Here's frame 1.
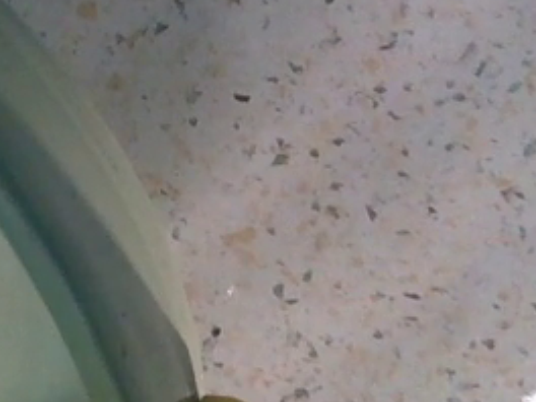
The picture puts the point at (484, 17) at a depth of 17 cm.
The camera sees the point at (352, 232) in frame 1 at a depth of 18 cm.
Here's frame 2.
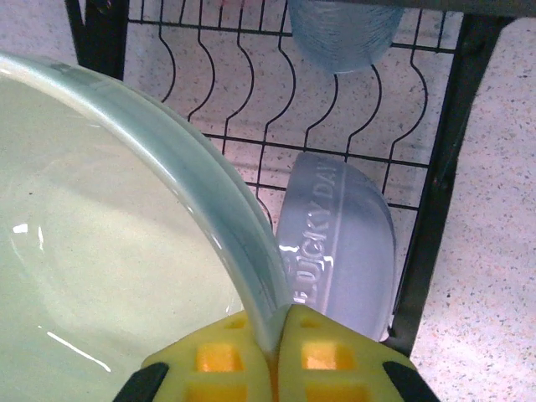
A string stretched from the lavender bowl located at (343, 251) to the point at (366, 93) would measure 19 cm.
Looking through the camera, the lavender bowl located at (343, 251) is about 15 cm away.
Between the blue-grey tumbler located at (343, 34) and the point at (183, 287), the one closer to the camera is the point at (183, 287).
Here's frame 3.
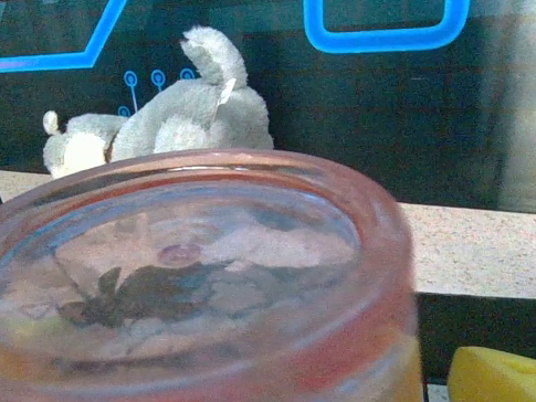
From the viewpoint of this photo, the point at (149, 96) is 48 cm away.
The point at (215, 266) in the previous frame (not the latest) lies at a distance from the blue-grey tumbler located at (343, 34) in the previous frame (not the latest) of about 16 cm.
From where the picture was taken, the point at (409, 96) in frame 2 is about 28 cm away.
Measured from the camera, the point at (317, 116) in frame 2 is 30 cm away.
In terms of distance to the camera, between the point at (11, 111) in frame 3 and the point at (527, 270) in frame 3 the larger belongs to the point at (11, 111) in frame 3.
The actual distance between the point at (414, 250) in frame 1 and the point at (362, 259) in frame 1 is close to 1 cm.
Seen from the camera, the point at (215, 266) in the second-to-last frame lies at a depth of 12 cm.
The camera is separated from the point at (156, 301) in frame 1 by 8 cm.
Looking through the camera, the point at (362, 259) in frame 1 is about 18 cm away.
